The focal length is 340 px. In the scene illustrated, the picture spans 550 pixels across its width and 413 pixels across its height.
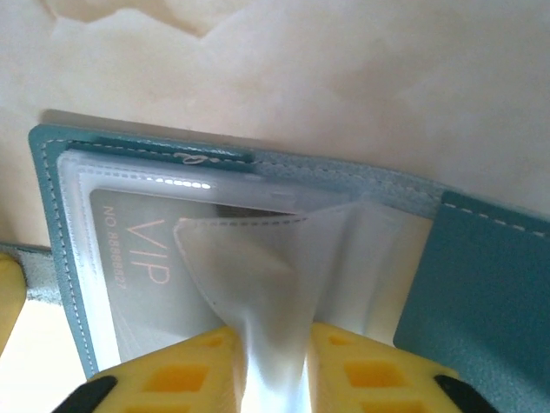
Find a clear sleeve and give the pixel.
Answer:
[267,285]

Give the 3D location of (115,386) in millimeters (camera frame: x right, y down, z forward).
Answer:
(-29, 32, 60)

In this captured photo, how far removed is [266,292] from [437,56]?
0.204ft

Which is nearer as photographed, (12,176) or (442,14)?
(442,14)

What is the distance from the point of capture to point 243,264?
8.0 cm

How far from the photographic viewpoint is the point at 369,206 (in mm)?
74

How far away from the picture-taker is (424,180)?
0.077 metres

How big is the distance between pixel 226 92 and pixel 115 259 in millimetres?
51

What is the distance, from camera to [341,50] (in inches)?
2.72

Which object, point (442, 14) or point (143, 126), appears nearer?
point (442, 14)

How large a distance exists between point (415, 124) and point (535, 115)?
2.3 centimetres

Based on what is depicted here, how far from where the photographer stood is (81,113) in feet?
0.279

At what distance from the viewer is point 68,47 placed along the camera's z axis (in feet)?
0.258

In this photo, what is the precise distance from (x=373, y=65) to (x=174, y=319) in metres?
0.080

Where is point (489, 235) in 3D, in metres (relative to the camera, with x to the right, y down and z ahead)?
(0.042, 0.006, 0.066)

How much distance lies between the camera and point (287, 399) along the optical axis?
9.8 centimetres

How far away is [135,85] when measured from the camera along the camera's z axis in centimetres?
8.0

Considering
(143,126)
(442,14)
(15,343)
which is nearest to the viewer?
(442,14)
